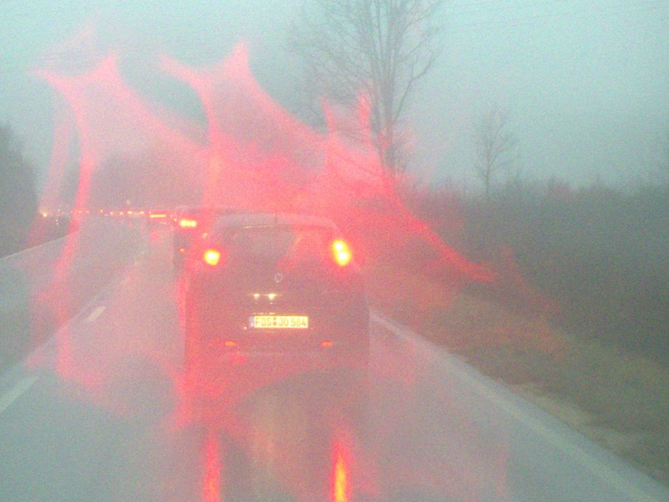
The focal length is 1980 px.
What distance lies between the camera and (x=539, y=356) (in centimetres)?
1931

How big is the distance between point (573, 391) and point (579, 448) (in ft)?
11.5

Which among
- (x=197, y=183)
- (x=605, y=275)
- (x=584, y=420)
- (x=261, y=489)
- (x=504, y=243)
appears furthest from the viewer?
(x=504, y=243)

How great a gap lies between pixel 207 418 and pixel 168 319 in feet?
2.94

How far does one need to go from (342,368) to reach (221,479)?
1.38 metres

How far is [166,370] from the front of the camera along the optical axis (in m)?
16.6

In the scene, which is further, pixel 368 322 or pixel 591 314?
pixel 591 314

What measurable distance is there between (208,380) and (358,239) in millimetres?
1739

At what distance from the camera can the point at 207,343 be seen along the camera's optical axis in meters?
16.8

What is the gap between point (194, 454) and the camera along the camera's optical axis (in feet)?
55.1

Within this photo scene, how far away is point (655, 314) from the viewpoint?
3151 centimetres

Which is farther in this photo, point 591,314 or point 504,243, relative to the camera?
point 504,243

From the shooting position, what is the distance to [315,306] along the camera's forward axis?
16783 millimetres

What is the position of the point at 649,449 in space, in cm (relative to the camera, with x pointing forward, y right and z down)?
(1288, 203, 127)

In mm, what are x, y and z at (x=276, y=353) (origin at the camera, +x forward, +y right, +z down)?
(16740, -485, 860)

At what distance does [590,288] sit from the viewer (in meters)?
37.0

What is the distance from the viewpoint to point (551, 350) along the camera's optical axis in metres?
19.6

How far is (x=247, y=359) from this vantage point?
16796 mm

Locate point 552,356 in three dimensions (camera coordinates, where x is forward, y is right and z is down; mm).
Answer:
(19461, 2131, 1029)

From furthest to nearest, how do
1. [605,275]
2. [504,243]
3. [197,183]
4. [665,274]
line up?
[504,243]
[197,183]
[605,275]
[665,274]

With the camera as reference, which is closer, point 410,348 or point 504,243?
point 410,348

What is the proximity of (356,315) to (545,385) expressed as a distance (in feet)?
5.83

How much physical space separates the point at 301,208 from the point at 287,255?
42 centimetres
